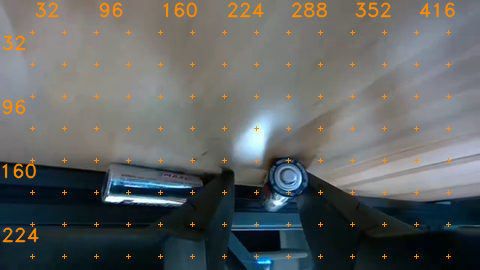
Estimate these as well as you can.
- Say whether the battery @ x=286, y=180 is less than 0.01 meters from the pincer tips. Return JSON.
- {"answer": false}
